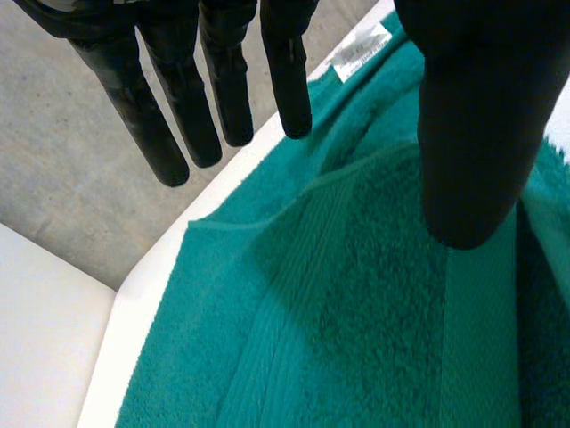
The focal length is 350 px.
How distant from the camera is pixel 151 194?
0.532 m

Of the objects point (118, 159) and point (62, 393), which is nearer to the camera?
point (62, 393)

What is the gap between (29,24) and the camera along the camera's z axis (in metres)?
0.427

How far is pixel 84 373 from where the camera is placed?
0.375 metres

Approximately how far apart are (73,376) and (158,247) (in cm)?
20.4

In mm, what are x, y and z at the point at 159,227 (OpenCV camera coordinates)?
(-199, 17, 550)

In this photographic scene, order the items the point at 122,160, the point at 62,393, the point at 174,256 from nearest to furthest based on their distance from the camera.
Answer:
the point at 62,393, the point at 174,256, the point at 122,160

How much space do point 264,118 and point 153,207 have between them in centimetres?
22.0

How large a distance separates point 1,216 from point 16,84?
0.596ft

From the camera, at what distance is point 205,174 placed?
0.544 meters

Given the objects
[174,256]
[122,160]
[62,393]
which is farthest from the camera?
[122,160]

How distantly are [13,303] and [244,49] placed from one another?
1.423 feet

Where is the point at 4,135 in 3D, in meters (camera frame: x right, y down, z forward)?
(-0.371, -0.108, 0.456)

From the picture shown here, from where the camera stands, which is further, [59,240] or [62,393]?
[59,240]

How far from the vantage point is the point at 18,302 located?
1.278ft

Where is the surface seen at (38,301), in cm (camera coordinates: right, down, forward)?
(-29.4, 10.1, 41.2)

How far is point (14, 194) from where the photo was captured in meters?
0.481

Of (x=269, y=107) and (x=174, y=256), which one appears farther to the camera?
(x=269, y=107)

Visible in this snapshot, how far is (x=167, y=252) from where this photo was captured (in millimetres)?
470

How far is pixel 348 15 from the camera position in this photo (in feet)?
1.739

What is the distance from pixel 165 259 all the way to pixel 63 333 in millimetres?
140

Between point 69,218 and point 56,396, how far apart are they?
265mm

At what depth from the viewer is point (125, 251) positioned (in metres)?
0.548
